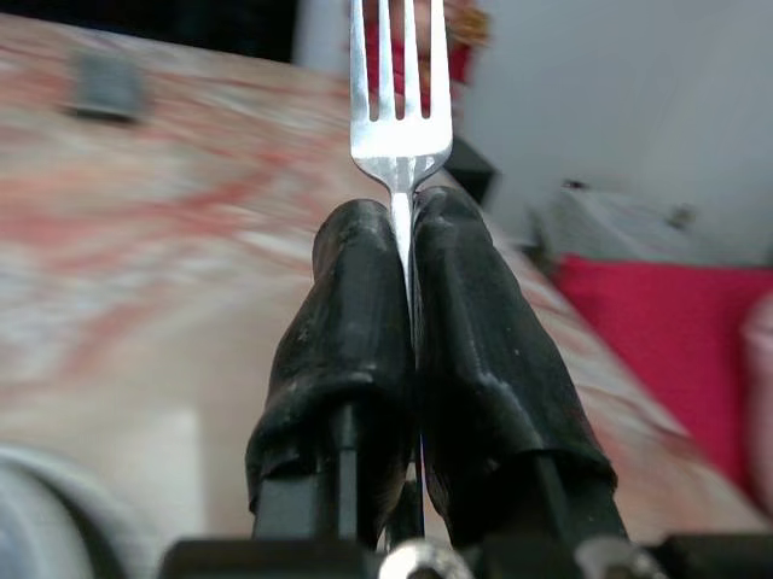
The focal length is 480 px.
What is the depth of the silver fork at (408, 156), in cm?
11.1
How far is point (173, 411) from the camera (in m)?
0.218
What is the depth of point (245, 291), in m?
0.295
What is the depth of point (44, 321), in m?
0.240
